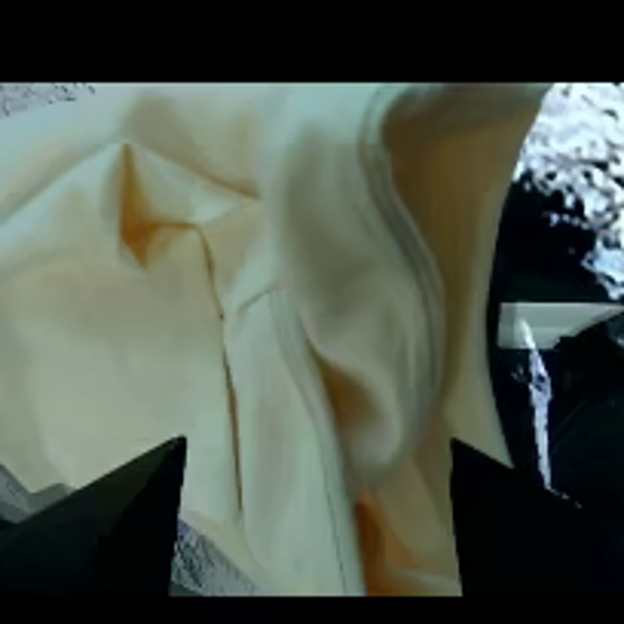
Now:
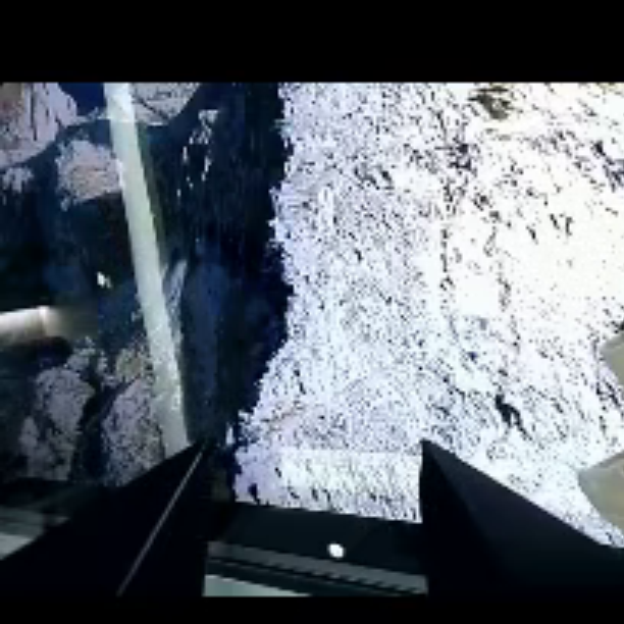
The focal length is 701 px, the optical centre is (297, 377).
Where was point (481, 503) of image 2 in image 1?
on the gripper
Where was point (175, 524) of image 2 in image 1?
on the gripper
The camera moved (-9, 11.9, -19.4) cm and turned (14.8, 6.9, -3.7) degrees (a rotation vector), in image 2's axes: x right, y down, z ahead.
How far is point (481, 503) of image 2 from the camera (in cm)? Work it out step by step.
Same point in image 1: it moves with the camera, so can't triangulate
Estimated depth ≈ 12.8 cm
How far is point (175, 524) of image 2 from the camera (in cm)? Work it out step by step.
Same point in image 1: it moves with the camera, so can't triangulate
Estimated depth ≈ 13.2 cm
